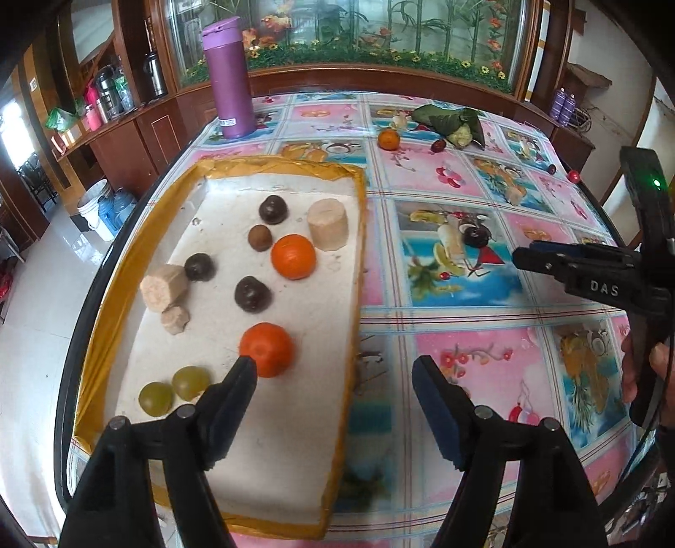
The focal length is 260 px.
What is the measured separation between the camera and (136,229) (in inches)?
9.48

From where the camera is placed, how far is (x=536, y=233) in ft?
0.793

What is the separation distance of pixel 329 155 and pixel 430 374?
306mm

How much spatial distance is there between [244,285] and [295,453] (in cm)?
11.9

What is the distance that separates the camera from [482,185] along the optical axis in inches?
11.21

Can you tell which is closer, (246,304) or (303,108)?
(246,304)

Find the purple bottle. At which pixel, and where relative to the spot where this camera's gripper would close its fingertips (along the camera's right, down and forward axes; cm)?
[228, 80], offset (-16.0, -35.5, 14.3)

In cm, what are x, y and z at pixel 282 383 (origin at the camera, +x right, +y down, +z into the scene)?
(-3.3, 6.2, 16.2)

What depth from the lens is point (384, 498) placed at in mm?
121

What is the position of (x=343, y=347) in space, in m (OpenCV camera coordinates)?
(0.007, 0.039, 0.174)

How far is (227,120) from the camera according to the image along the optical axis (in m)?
0.328

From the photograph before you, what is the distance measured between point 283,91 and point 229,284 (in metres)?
1.179

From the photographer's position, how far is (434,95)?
35.83 inches

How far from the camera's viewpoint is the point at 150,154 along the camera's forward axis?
38.55 inches

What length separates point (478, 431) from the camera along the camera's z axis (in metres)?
0.064

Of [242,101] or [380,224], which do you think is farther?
[242,101]

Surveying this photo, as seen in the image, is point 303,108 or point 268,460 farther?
point 303,108

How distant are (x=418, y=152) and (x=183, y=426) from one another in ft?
1.284
